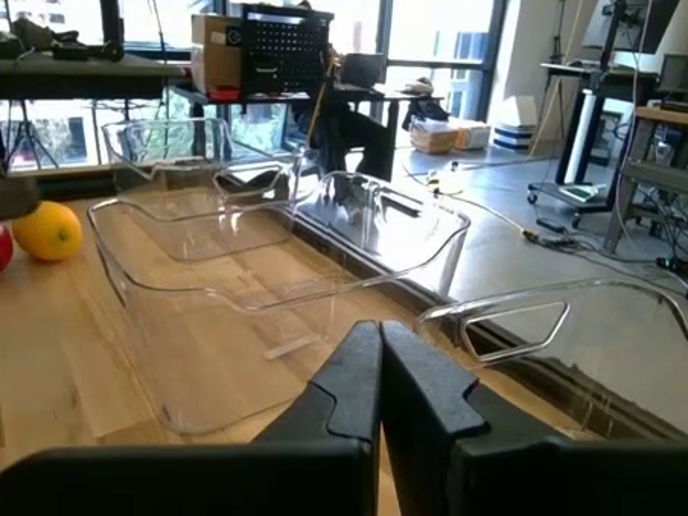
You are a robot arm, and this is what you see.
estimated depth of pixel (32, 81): 914 millimetres
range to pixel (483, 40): 5481 millimetres
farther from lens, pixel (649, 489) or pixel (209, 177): pixel (209, 177)
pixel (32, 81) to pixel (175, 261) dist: 657 millimetres
